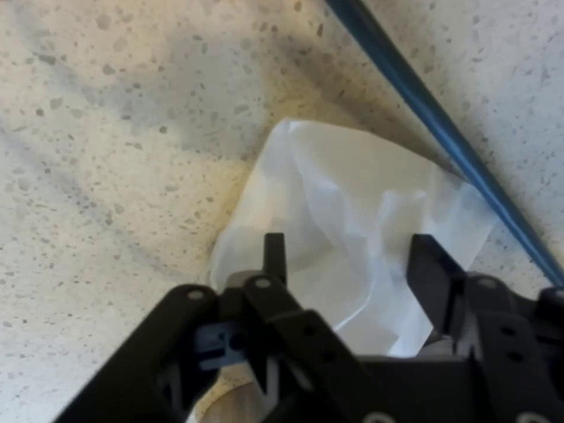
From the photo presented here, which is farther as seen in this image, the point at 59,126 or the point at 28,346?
the point at 28,346

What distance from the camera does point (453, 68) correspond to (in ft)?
0.570

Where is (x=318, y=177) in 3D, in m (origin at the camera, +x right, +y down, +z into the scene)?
(0.013, -0.012, 0.152)

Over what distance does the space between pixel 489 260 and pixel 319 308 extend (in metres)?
0.101

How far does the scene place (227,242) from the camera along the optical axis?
18.1 cm

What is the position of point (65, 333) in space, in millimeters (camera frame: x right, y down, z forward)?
(-103, 58, 201)

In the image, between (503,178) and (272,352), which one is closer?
(272,352)

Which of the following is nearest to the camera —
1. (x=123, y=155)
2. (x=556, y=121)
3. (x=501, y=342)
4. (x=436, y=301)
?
(x=501, y=342)

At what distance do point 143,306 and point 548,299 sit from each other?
161mm

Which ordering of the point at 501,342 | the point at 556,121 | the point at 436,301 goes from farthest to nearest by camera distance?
1. the point at 556,121
2. the point at 436,301
3. the point at 501,342

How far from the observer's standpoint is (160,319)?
0.345 feet

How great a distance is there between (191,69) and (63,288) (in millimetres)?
113

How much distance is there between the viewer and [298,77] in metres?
0.165

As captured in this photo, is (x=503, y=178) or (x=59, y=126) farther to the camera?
(x=503, y=178)

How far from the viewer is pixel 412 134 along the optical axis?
7.21 inches

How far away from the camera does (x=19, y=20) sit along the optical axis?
5.60 inches

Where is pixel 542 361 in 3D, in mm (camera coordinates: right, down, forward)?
(52, 30, 88)

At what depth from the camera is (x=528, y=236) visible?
206 millimetres

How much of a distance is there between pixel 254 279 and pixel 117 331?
0.113 m

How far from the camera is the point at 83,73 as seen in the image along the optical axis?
0.152 m

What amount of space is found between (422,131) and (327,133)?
0.055m

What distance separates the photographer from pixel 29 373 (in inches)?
8.22

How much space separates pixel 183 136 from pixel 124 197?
3.6 cm
